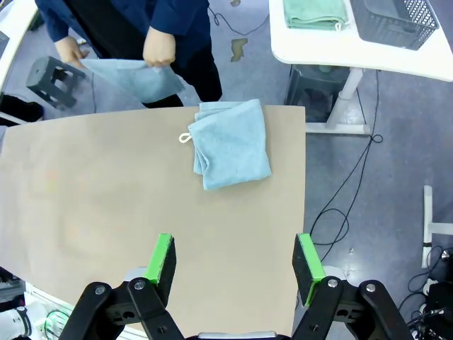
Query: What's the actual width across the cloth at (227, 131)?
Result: Around 16.3 centimetres across.
